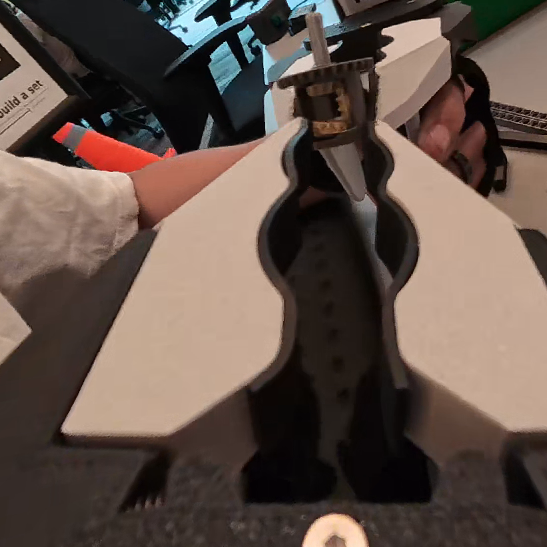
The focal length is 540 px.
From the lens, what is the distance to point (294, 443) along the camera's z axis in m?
0.290

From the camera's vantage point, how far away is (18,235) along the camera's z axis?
1.346 feet

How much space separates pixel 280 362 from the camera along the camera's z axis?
75 mm

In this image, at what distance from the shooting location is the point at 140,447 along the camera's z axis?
70 mm
